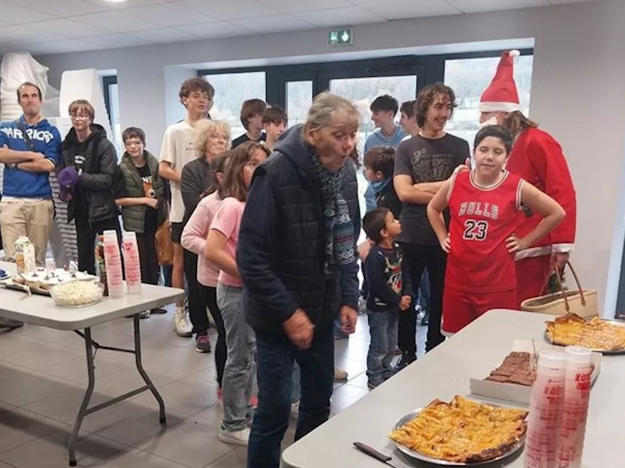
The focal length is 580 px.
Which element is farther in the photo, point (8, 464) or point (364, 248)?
point (364, 248)

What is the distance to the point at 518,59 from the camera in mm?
4640

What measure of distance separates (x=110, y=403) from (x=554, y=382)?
2.15m

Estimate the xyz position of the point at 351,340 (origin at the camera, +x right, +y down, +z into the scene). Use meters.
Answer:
(0.27, 0.74, 4.03)

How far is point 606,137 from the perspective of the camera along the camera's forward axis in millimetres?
4014

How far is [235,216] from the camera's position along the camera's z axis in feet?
7.27

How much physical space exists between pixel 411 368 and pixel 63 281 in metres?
1.68

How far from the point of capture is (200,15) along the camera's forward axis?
459 centimetres

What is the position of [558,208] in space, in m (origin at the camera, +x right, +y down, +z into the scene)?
(0.99, -0.10, 2.35)

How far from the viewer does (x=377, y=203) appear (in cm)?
353

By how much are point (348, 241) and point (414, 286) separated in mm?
1397

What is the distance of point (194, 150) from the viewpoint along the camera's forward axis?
11.6ft

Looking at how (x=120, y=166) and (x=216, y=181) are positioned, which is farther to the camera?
(x=120, y=166)

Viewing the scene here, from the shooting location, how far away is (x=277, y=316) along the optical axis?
1.67m

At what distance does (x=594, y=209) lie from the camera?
4115mm

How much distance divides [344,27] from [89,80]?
8.68 feet

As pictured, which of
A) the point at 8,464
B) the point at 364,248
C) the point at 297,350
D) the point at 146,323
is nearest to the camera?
the point at 297,350

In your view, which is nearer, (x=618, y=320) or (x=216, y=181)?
(x=618, y=320)

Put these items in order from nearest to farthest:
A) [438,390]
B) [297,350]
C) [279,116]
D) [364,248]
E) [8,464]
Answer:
[438,390] → [297,350] → [8,464] → [364,248] → [279,116]

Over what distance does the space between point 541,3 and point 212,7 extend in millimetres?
2334

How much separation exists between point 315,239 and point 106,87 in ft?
20.1

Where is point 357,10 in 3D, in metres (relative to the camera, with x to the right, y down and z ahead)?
(0.33, -1.67, 4.36)

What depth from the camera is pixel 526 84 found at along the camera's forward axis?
4657mm
